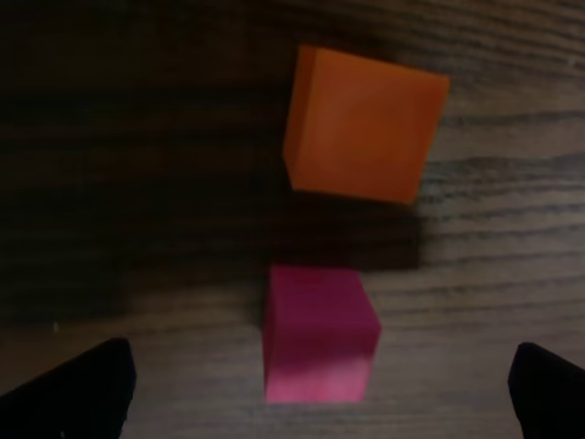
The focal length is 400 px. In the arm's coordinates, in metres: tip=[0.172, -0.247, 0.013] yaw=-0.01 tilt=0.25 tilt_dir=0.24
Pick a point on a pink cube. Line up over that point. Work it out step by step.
Pink cube: pixel (321, 324)
Where the gripper would land: (317, 366)
Offset right in the picture ≈ 0.001 m
Offset up in the picture ≈ 0.013 m
Picture right, in the arm's axes = (cos(yaw), sin(yaw)) = (cos(-0.01), sin(-0.01)) = (1.000, -0.010)
Picture up, in the arm's axes = (-sin(yaw), cos(yaw)) = (0.010, 1.000)
Move = offset right * picture right + offset up * picture up = 0.001 * (1.000, -0.010) + 0.013 * (0.010, 1.000) = (0.001, 0.013) m
Target = tip + move = (0.172, -0.247) + (0.001, 0.013) = (0.173, -0.234) m
Length of the move = sqrt(0.001^2 + 0.013^2) = 0.013 m
Lined up already (within 0.02 m)? 0.013 < 0.02, so yes
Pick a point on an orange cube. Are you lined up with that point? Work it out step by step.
Orange cube: pixel (367, 104)
Where the gripper would land: (317, 366)
Offset right in the picture ≈ 0.009 m
Offset up in the picture ≈ 0.061 m
Picture right, in the arm's axes = (cos(yaw), sin(yaw)) = (cos(-0.01), sin(-0.01)) = (1.000, -0.010)
Picture up, in the arm's axes = (-sin(yaw), cos(yaw)) = (0.010, 1.000)
Move = offset right * picture right + offset up * picture up = 0.009 * (1.000, -0.010) + 0.061 * (0.010, 1.000) = (0.010, 0.061) m
Target = tip + move = (0.172, -0.247) + (0.010, 0.061) = (0.182, -0.186) m
Length of the move = sqrt(0.010^2 + 0.061^2) = 0.062 m
Lined up (within 0.02 m)? 0.062 >= 0.02, so no
